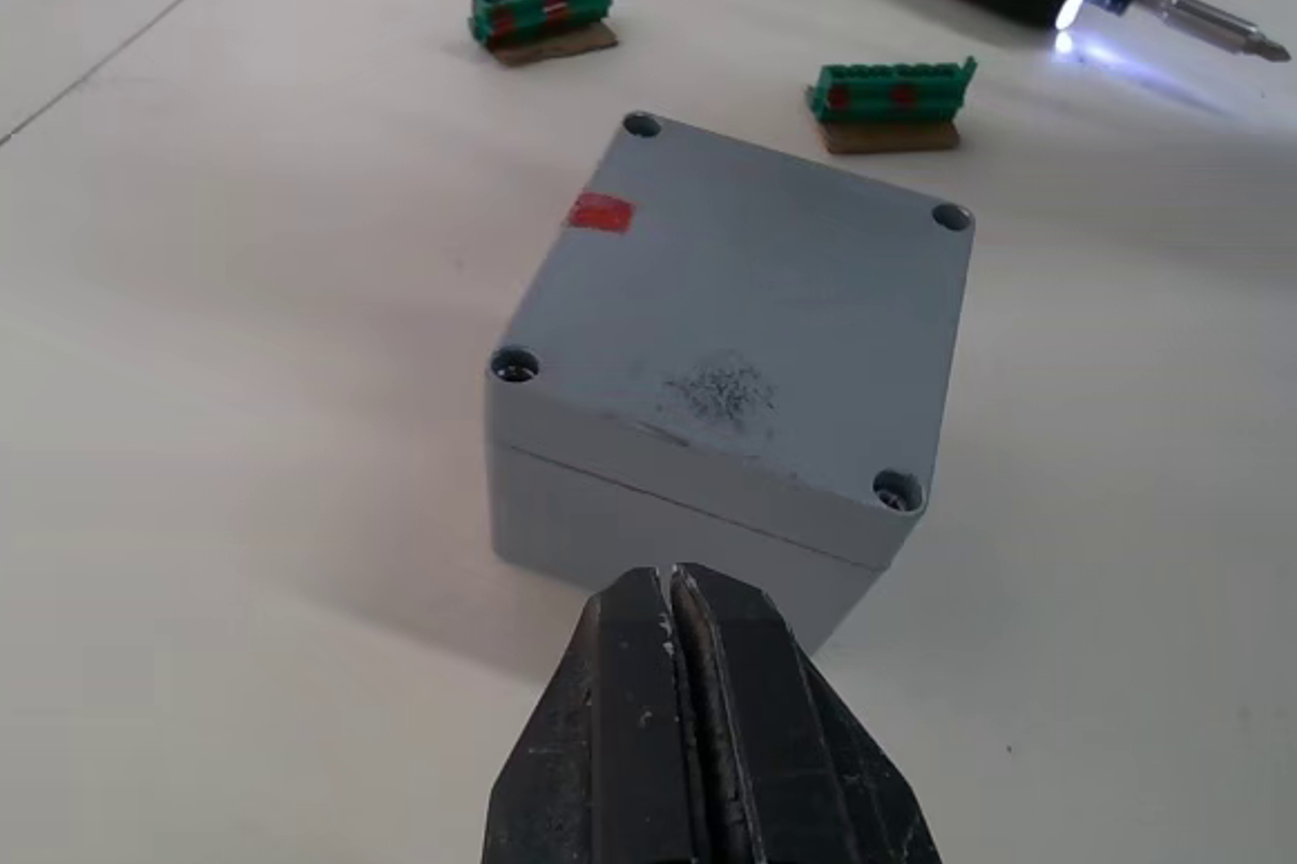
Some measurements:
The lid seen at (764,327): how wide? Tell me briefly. Width-wise, the lid seen at (764,327) comes in at 6.9 centimeters.
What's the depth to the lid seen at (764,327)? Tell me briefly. The z-distance from the camera to the lid seen at (764,327) is 14.5 centimeters.
